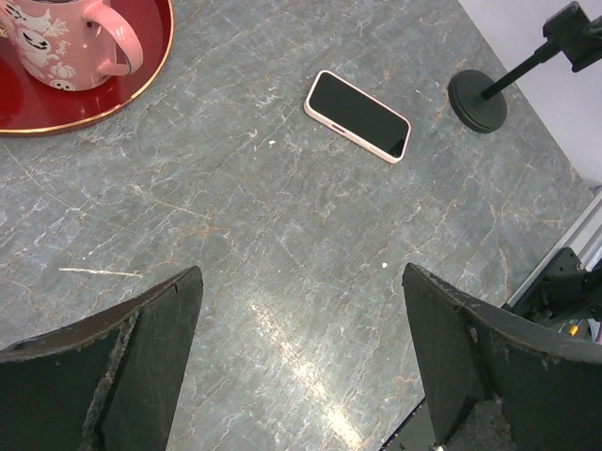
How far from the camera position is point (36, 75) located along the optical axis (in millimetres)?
348

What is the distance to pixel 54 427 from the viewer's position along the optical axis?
0.065 metres

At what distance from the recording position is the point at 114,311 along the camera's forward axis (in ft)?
0.322

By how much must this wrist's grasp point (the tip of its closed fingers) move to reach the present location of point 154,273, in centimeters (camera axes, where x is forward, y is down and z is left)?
(20.8, 2.7, 14.6)

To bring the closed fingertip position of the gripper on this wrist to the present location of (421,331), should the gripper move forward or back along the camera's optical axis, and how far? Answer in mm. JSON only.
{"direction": "back", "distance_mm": 25}

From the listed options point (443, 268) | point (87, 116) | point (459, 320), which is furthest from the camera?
point (443, 268)

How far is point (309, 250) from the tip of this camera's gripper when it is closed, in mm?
277

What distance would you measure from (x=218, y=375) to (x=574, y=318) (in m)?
0.478

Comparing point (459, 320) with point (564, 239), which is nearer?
point (459, 320)

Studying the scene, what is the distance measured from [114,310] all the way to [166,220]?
0.958ft

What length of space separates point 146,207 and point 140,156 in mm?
56

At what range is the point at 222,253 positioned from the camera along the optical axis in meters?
0.388

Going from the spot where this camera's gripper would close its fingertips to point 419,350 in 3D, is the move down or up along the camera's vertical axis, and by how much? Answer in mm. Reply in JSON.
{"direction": "down", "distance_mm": 24}

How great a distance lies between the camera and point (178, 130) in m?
0.406

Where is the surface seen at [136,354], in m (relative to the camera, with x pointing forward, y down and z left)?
(0.093, 0.033, 0.043)

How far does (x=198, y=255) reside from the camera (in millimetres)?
378

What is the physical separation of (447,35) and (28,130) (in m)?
0.630

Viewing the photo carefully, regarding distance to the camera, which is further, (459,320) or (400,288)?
(400,288)

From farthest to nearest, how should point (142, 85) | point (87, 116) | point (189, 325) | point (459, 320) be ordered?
point (142, 85) → point (87, 116) → point (189, 325) → point (459, 320)

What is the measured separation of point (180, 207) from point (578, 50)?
0.506m

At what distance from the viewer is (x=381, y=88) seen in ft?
1.769

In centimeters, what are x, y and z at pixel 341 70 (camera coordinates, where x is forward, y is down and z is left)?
(52.0, -22.1, -5.0)

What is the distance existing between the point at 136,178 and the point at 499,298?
48.8 centimetres

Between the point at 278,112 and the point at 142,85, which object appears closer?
the point at 142,85

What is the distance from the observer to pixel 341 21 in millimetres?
547

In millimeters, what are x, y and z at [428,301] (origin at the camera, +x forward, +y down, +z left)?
(117, 24, -39)

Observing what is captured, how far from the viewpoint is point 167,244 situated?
1.212ft
